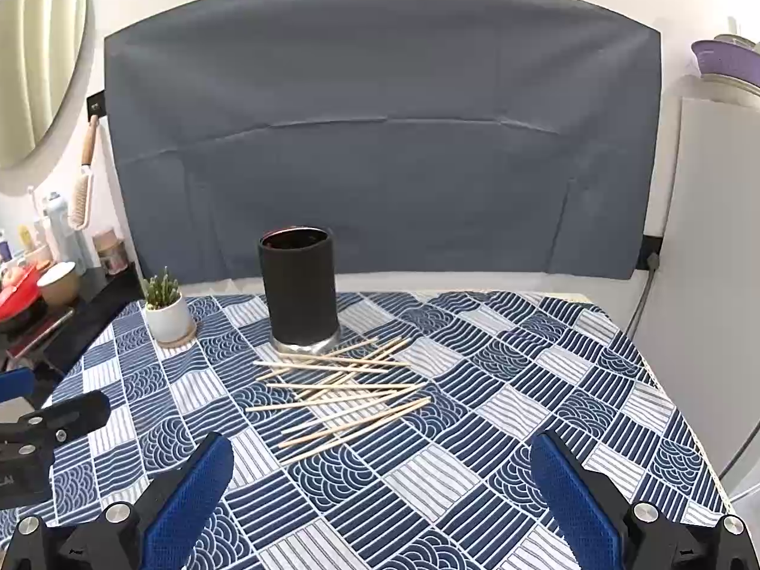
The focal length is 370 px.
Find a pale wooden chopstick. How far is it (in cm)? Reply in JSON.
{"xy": [423, 402], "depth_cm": 44.3}
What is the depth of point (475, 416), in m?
0.424
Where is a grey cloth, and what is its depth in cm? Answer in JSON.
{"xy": [442, 121], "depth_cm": 56.7}
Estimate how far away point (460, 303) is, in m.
0.639
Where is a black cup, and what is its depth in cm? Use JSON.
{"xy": [296, 256], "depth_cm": 45.9}
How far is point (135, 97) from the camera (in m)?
0.510
